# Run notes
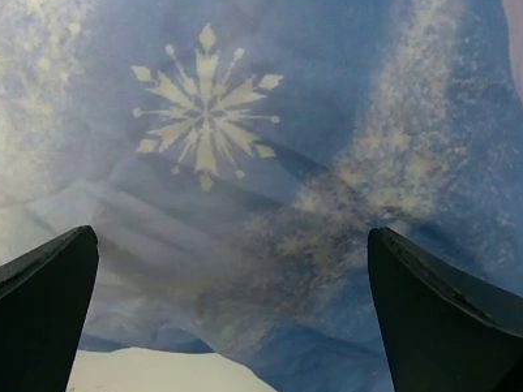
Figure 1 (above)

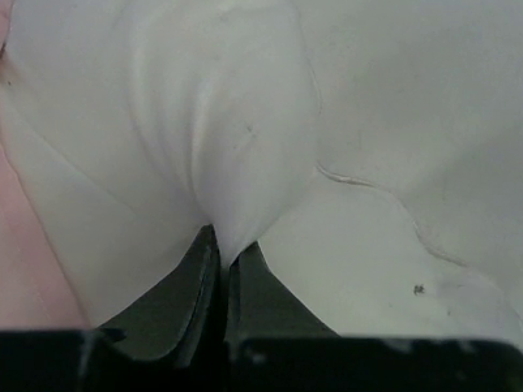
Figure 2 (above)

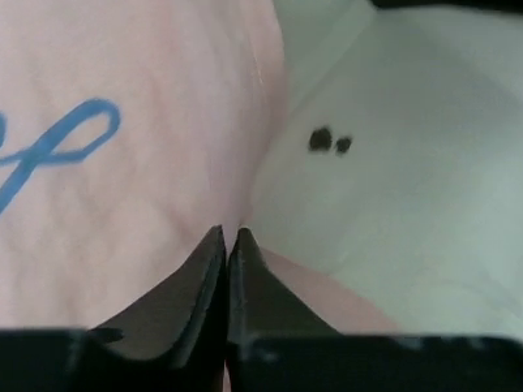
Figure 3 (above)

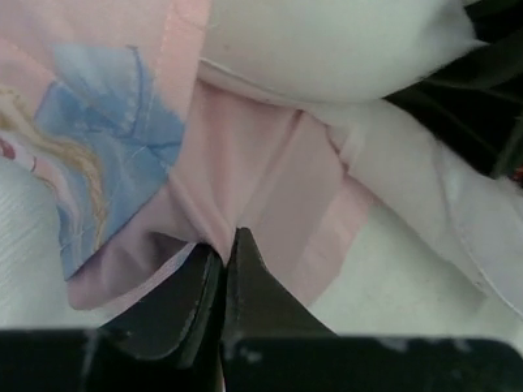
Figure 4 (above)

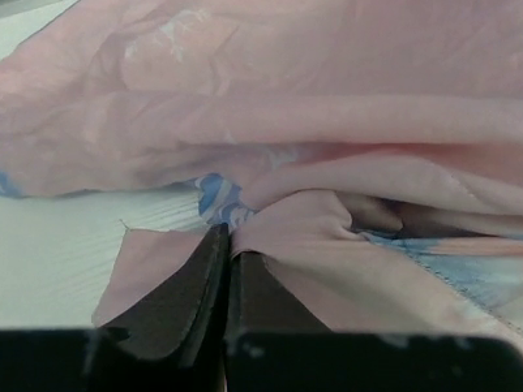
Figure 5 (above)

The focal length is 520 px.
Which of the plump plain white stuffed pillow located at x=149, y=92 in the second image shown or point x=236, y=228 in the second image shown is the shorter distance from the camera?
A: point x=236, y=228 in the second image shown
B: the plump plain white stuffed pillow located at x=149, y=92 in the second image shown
A
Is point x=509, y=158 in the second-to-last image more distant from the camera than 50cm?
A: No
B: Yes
A
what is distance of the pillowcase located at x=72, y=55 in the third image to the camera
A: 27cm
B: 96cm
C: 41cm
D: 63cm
A
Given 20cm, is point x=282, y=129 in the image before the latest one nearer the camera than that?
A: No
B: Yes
A
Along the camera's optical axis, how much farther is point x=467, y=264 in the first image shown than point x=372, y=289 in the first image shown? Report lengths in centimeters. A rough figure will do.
3cm
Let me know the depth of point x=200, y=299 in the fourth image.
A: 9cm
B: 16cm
A
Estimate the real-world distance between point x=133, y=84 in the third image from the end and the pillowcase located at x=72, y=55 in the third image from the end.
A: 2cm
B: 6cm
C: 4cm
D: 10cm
C
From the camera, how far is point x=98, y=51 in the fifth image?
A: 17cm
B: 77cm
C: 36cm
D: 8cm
C
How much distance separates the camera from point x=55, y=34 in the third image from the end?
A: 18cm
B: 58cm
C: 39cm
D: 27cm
D
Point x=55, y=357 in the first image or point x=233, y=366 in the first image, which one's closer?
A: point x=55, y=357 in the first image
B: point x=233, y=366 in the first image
A
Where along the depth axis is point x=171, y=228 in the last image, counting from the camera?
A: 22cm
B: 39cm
B
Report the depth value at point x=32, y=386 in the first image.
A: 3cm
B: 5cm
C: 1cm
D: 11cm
D
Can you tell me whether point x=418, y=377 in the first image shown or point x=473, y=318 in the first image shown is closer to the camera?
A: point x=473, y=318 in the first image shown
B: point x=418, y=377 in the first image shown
A
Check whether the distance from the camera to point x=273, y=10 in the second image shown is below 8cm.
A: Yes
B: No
B
